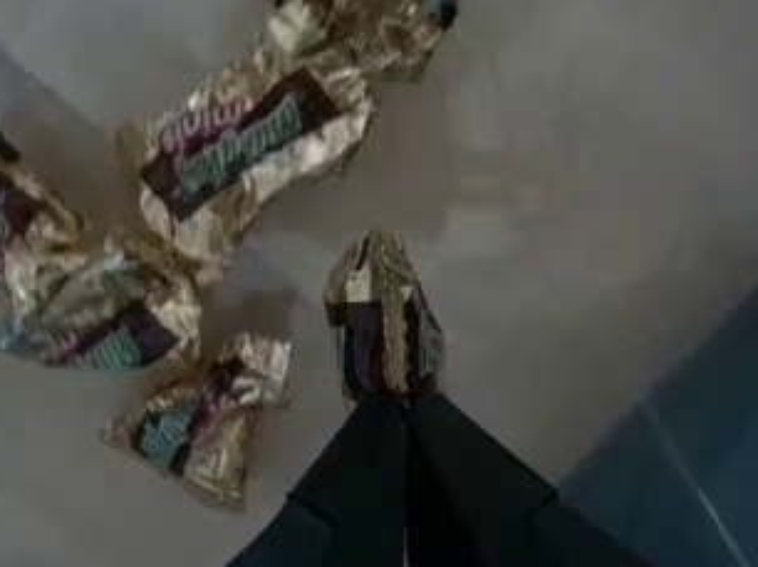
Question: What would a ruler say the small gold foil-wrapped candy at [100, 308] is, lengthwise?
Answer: Approximately 1.6 in.

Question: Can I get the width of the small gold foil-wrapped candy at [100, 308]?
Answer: Approximately 1.0 in.

